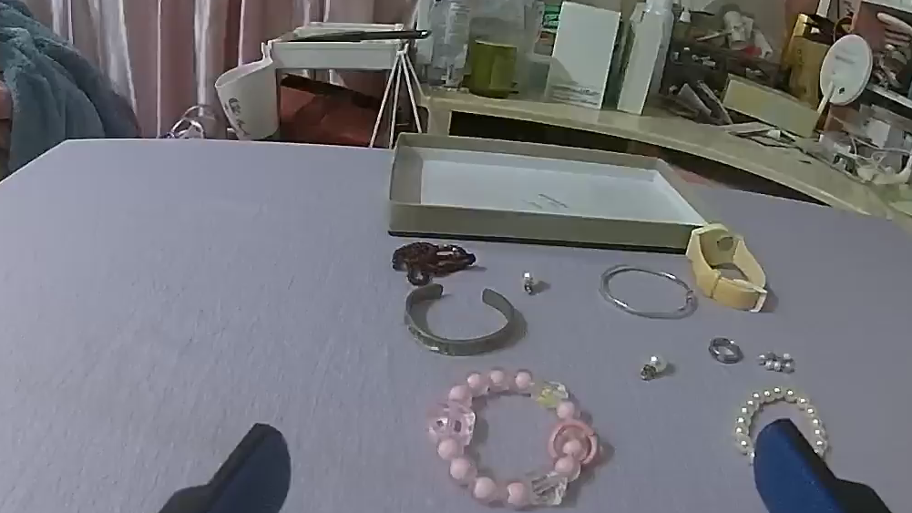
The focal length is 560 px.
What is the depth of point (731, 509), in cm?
23.7
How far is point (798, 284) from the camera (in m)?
0.462
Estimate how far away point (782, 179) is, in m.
0.865
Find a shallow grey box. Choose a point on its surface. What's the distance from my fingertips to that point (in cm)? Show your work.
Where the fingertips would meet: at (524, 421), depth ~ 13.1 cm
Shallow grey box: at (454, 187), depth ~ 52.4 cm
Ahead = object depth - fingertip depth = 52.4 - 13.1 = 39.3 cm
Right of the fingertips ~ -6.8 cm
Down from the fingertips ~ -11.8 cm
Straight-line distance = sqrt(ahead**2 + right**2 + down**2) = sqrt(39.3**2 + (-6.8)**2 + (-11.8)**2) = 41.6 cm
